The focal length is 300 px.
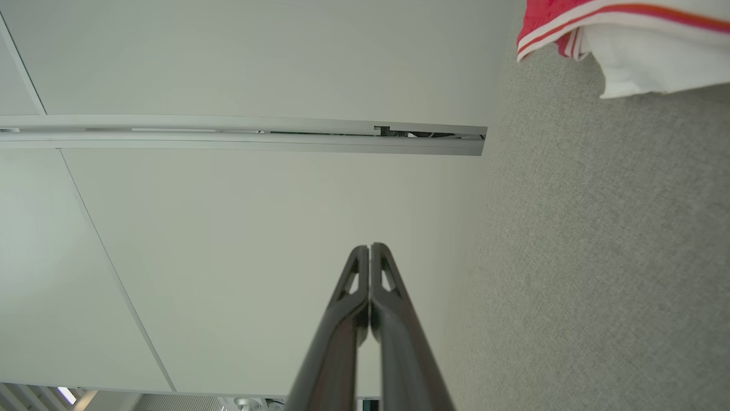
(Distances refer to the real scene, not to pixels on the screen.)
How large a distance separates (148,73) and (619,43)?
641 mm

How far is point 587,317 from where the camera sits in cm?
18.3

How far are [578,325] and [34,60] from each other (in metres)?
0.85

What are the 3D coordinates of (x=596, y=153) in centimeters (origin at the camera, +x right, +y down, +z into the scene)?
(14.3, -3.2, 18.1)

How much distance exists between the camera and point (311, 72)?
512 mm

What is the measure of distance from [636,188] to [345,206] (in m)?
0.51

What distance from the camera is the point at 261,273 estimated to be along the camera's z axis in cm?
70.4

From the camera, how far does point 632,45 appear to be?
125 mm

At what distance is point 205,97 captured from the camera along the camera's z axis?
53.0 centimetres

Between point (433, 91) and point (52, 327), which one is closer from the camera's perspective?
point (433, 91)

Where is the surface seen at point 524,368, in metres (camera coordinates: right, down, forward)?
(0.134, 0.138, 0.251)

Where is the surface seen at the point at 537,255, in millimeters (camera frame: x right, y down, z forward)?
(138, 41, 240)

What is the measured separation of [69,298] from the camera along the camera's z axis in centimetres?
74.4

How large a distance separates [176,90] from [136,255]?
0.41m

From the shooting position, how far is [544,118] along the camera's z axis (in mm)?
241

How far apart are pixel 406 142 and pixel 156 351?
890 mm

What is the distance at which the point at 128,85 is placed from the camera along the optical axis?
519 mm

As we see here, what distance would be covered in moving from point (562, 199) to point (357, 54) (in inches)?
16.15

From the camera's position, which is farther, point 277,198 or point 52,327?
point 52,327

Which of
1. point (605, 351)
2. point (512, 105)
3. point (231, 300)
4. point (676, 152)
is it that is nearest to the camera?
point (676, 152)

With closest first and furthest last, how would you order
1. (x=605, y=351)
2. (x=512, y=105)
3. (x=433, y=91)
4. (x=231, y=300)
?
1. (x=605, y=351)
2. (x=512, y=105)
3. (x=433, y=91)
4. (x=231, y=300)

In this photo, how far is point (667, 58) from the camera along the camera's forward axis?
0.11 metres

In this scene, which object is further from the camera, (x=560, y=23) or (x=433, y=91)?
(x=433, y=91)
